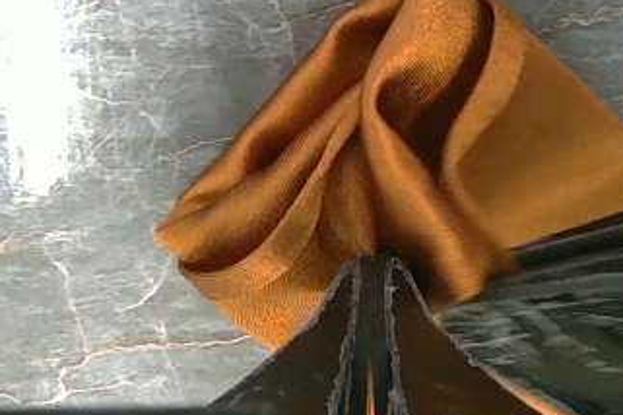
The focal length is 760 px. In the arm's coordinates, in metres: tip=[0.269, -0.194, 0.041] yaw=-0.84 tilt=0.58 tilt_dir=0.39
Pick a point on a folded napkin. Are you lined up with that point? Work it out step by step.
Folded napkin: pixel (420, 130)
Going straight down, the gripper lands at: (345, 218)
Gap right in the picture ≈ 0.012 m
Gap up in the picture ≈ 0.025 m
Picture right, in the arm's axes = (cos(yaw), sin(yaw)) = (cos(-0.84), sin(-0.84)) = (0.667, -0.745)
Picture up, in the arm's axes = (-sin(yaw), cos(yaw)) = (0.745, 0.667)
Move = gap right × picture right + gap up × picture up = 0.012 × (0.667, -0.745) + 0.025 × (0.745, 0.667) = (0.027, 0.008) m
Target = tip + move = (0.269, -0.194) + (0.027, 0.008) = (0.296, -0.186) m
Length of the move = √(0.027² + 0.008²) = 0.028 m
Lined up (within 0.02 m)? 0.028 ≥ 0.02, so no
